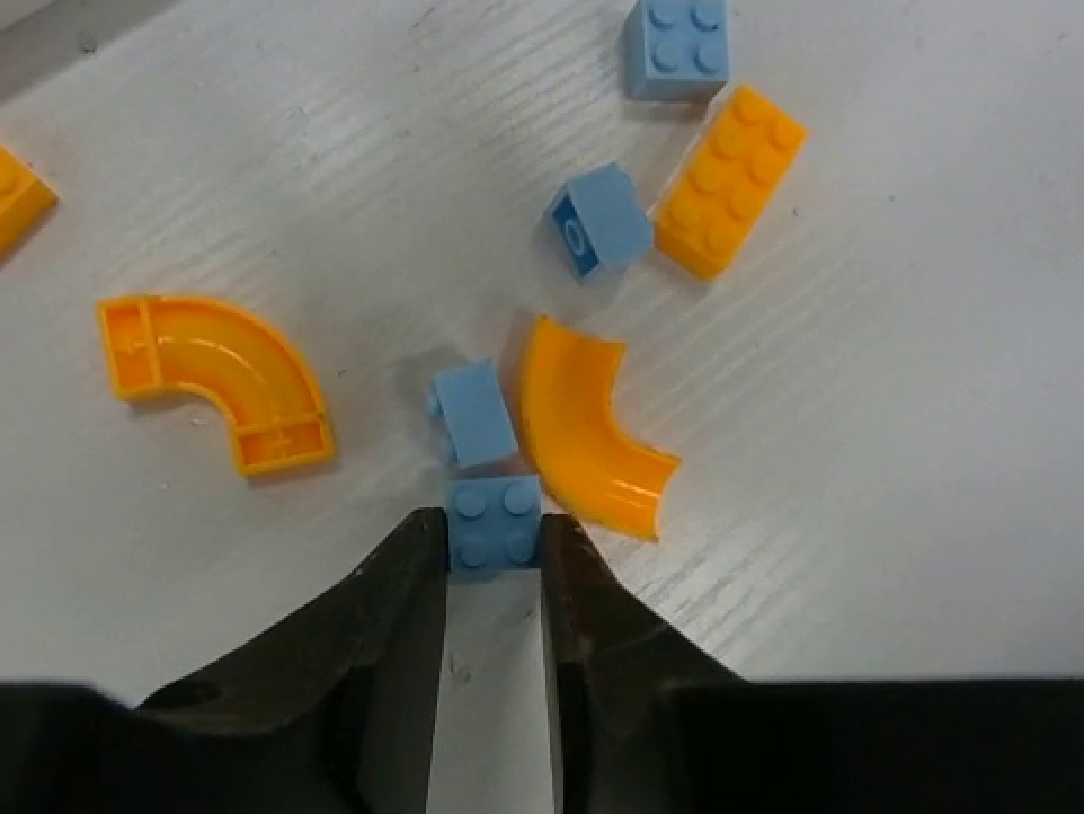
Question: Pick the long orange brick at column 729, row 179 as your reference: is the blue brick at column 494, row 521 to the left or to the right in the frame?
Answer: left

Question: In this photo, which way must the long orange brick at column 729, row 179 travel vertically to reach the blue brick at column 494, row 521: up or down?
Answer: down

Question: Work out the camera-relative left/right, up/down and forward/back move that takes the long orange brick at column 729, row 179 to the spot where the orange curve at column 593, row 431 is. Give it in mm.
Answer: left by 25, down by 46 and back by 6

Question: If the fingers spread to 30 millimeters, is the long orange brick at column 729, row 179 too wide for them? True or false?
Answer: false

